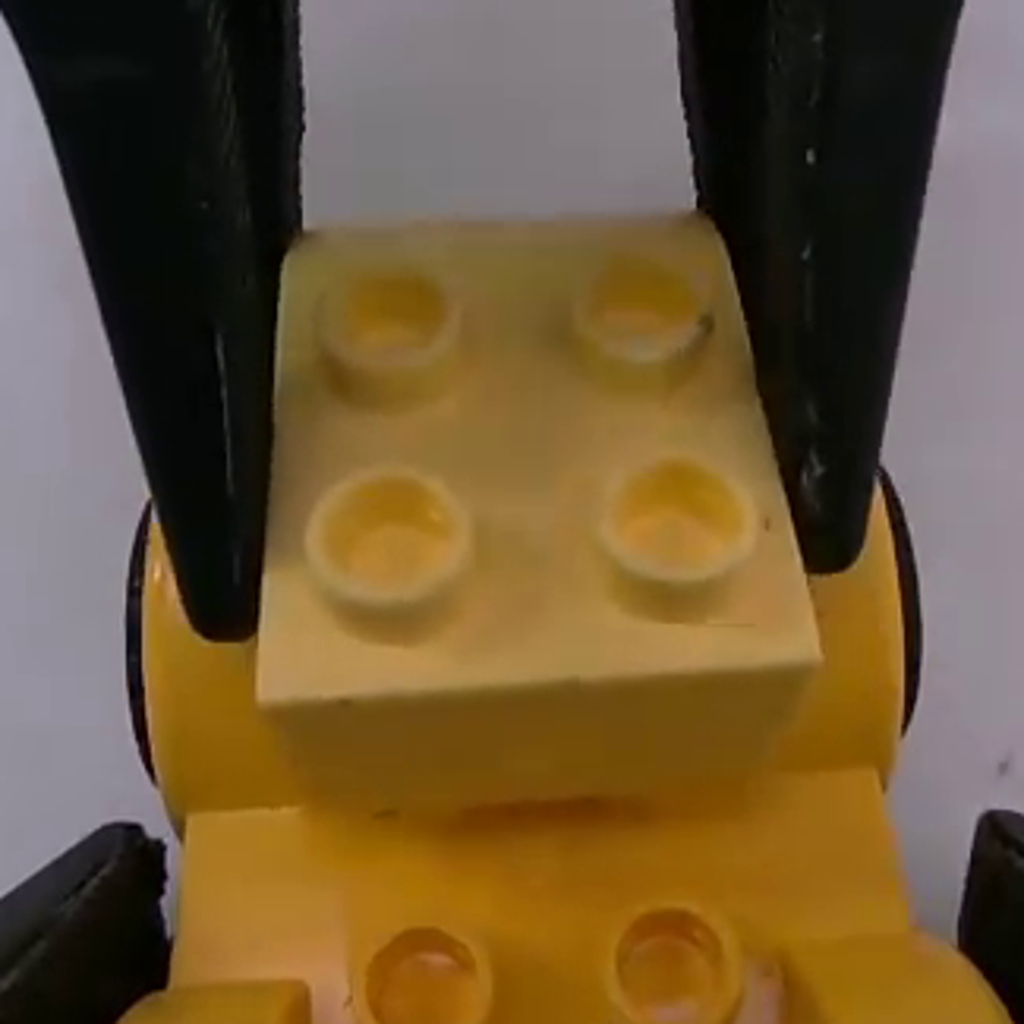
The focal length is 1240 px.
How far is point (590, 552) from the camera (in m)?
0.08
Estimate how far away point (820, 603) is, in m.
0.09
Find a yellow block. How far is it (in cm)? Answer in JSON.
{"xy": [537, 581], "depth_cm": 7.5}
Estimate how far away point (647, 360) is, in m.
0.08
